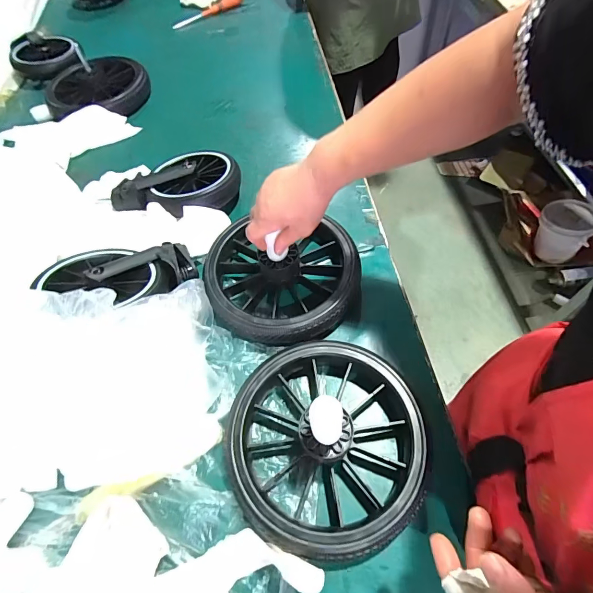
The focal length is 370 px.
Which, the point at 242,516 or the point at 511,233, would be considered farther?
the point at 511,233

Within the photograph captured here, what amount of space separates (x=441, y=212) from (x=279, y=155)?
92.0 centimetres

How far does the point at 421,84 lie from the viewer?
0.323 metres

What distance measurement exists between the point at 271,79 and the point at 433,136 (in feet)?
2.014

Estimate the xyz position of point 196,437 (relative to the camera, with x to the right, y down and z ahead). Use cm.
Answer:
(-12.2, 17.2, 45.3)

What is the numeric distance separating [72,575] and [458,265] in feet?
4.409

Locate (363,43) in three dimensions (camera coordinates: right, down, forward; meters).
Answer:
(0.193, -0.730, 1.070)

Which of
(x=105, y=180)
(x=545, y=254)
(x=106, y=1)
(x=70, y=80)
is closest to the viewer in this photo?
(x=105, y=180)

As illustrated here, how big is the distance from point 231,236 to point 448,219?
1099mm

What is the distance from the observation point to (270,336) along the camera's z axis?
492mm

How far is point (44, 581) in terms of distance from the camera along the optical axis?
1.230 feet

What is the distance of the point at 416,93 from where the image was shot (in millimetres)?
326

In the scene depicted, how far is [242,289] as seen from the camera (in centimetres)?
54.9

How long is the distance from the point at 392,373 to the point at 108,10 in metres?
1.234

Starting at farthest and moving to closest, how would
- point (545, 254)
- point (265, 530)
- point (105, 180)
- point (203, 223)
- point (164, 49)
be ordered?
point (545, 254) > point (164, 49) > point (105, 180) > point (203, 223) > point (265, 530)

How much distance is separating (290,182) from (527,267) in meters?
1.262

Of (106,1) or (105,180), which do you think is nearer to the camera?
(105,180)

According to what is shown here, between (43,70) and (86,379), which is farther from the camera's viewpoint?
(43,70)

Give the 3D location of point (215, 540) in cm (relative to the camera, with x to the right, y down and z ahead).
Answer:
(-8.5, 25.8, 39.2)

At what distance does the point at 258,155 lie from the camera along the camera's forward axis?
0.711m

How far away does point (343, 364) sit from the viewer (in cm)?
47.9

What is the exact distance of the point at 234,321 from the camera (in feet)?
1.642

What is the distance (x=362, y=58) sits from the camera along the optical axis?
1110mm
